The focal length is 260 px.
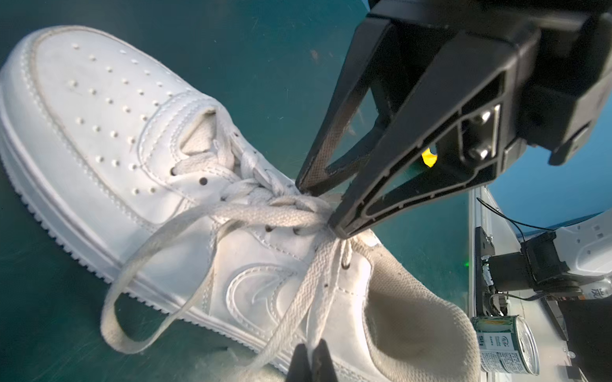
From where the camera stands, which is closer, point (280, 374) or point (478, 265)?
point (280, 374)

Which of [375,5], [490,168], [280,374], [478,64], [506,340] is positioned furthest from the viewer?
[506,340]

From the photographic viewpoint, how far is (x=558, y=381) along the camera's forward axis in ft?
1.98

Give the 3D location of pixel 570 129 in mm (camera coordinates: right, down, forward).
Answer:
(96, -21, 94)

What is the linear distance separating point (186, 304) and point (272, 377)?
0.09m

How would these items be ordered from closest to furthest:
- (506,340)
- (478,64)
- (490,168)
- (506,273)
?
1. (478,64)
2. (490,168)
3. (506,340)
4. (506,273)

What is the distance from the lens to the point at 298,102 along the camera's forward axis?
11.69 inches

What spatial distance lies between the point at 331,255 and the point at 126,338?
12.0 cm

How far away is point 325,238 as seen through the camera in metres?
0.13

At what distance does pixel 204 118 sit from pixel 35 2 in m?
0.13

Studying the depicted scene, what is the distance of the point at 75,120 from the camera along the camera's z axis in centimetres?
12.8

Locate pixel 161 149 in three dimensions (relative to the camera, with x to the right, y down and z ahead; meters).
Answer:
(-0.076, -0.020, 0.140)

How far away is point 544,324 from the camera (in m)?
0.66

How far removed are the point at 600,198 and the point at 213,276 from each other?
3.113ft

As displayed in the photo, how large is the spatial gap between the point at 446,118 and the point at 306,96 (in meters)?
0.24

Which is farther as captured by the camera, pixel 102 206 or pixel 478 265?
pixel 478 265

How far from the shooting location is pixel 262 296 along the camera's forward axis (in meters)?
0.13

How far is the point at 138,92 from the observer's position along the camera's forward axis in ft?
0.47

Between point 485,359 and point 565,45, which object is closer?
point 565,45

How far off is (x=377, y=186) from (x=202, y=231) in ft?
0.29

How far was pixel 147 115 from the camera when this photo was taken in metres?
0.14

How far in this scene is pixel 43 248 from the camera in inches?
5.34

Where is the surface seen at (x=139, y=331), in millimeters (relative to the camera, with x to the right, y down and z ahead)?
(-93, 73, 149)
